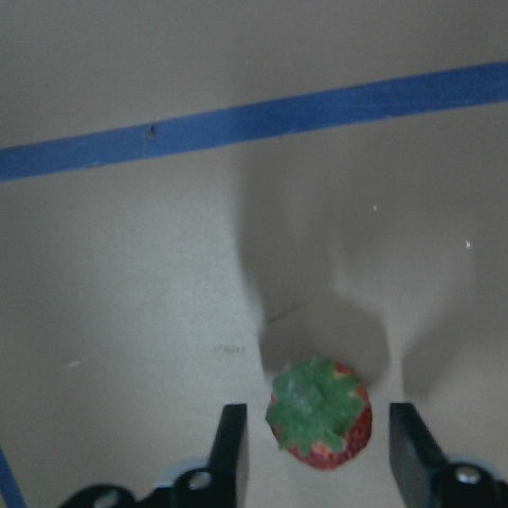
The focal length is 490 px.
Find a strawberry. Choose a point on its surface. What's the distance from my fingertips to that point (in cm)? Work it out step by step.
Where the fingertips would meet: at (318, 432), depth: about 16.0 cm
Strawberry: at (318, 415), depth: about 13.6 cm
Ahead = object depth - fingertip depth = 13.6 - 16.0 = -2.4 cm
Right of the fingertips: about -0.2 cm
Down from the fingertips: about -1.4 cm
Straight-line distance = sqrt(ahead^2 + right^2 + down^2) = sqrt((-2.4)^2 + (-0.2)^2 + (-1.4)^2) = 2.8 cm
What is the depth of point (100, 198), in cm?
15.4
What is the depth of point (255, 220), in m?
0.15
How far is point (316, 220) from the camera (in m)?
0.15
